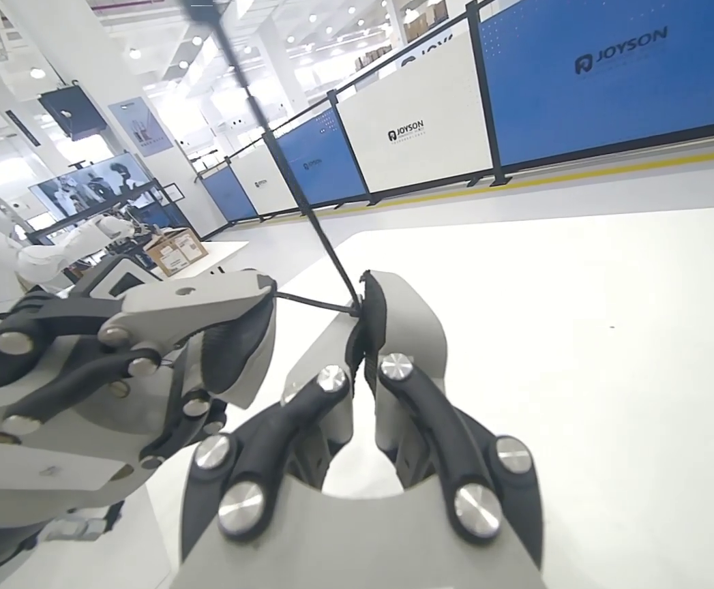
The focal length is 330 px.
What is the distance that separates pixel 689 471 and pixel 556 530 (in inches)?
3.28

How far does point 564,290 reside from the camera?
0.319 metres

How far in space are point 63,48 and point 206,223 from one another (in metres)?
2.240

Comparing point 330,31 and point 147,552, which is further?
point 330,31

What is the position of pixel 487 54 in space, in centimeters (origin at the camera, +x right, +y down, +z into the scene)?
(83.5, -150.8, 191.6)

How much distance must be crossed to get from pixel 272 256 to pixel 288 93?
133.19 inches

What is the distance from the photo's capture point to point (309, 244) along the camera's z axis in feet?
9.734

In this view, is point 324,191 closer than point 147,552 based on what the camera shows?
No

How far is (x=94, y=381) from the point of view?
0.349ft

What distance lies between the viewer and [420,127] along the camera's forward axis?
8.096 ft

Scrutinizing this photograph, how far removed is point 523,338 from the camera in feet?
0.956

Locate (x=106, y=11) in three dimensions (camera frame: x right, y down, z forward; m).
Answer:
(-3.073, -3.486, 3.912)

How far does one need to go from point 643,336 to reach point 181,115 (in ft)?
20.505

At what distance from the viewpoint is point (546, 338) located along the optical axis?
0.919 ft

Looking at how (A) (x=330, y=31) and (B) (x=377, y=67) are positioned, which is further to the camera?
(A) (x=330, y=31)

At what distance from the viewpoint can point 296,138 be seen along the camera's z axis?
134.06 inches

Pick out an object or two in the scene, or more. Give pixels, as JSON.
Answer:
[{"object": "zip tie", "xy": [264, 126]}]

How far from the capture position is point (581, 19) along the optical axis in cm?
157.2
